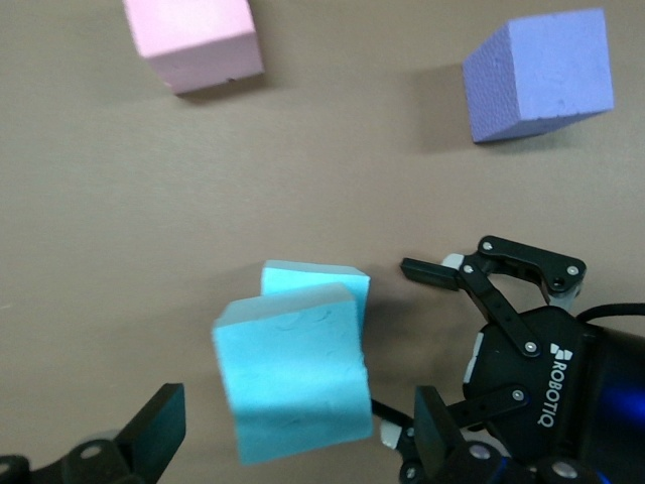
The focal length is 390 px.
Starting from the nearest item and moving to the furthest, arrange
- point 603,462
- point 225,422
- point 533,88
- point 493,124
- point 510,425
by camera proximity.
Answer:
point 603,462, point 510,425, point 533,88, point 493,124, point 225,422

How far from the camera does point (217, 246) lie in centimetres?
27.0

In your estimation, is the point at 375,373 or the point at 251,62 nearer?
the point at 251,62

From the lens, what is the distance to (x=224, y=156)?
0.267m

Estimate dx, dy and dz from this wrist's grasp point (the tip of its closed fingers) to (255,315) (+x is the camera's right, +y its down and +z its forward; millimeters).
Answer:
(-20, -33, 3)

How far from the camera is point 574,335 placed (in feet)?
0.591

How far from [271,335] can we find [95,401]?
19.0 cm

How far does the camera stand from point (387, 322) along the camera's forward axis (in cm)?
28.3

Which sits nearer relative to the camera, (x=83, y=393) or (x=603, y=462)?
(x=603, y=462)

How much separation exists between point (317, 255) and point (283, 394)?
0.421 ft

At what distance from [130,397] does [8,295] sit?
0.106 m

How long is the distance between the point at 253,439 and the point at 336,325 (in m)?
0.059

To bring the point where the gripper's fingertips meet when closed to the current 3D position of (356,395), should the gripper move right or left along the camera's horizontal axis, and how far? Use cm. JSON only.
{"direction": "right", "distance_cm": 2.3}

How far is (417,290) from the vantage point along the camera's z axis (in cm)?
28.4

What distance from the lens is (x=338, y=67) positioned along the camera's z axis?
26.9 cm

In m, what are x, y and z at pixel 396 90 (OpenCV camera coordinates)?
(0.050, -0.110, 0.275)

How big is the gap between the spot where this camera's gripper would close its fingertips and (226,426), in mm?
144

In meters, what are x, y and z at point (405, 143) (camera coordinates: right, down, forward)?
(0.057, -0.073, 0.277)

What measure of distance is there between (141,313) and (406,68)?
0.252m

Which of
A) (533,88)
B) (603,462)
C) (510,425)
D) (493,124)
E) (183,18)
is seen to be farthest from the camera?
(493,124)

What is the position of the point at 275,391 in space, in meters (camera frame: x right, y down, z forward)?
(-0.021, 0.060, 0.160)

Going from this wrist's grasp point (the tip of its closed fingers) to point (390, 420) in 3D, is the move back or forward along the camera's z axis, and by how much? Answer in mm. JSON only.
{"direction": "forward", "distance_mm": 49}

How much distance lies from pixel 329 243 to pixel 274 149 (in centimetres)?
7.5

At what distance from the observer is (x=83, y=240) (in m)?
0.262

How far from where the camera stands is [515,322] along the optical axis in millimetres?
188

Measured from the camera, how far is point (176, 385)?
0.146m

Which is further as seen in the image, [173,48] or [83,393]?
[83,393]
